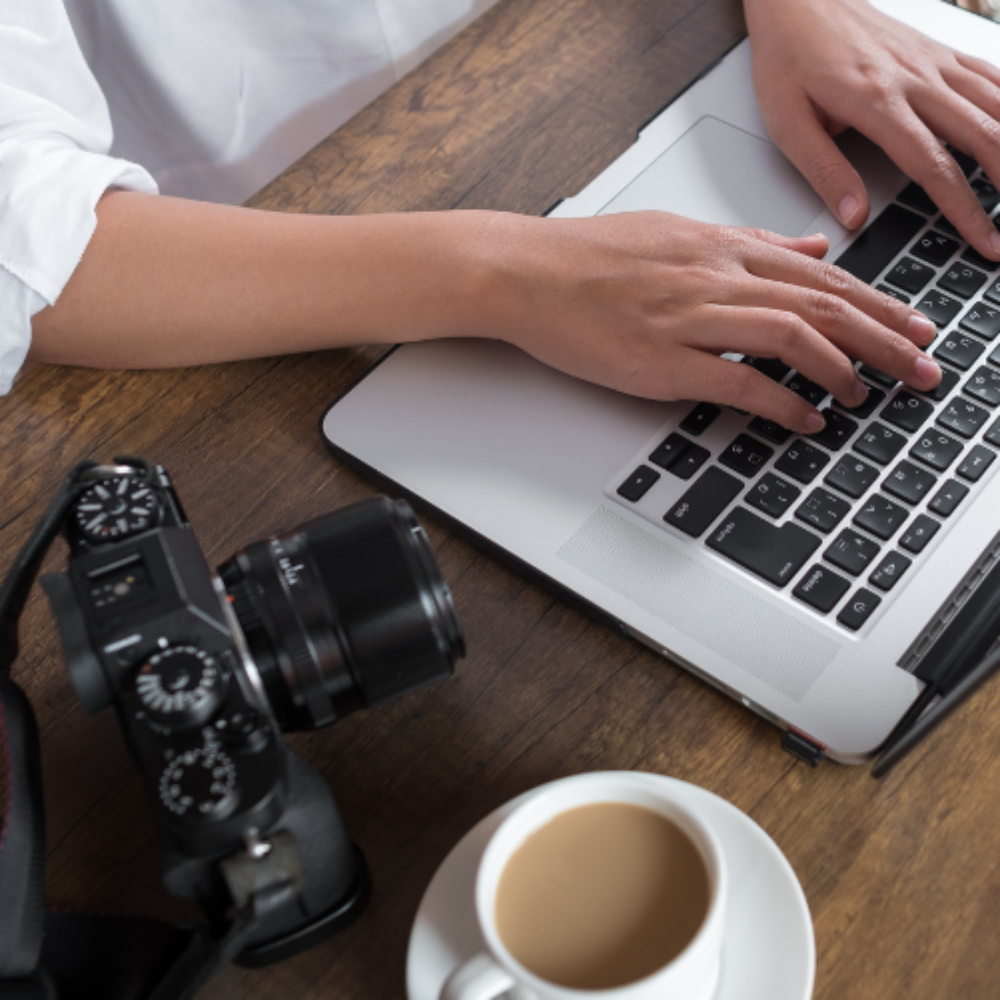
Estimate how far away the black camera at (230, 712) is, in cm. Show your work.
Edge pixels: (131, 464), (265, 963)
Actual span ≈ 19.5 cm
Apparent span = √((265 − 131)² + (963 − 464)²) = 517 px
Focal length ≈ 1120 px
Depth = focal length × actual span / apparent span = 1120 × 19.5 / 517 = 42.2 cm
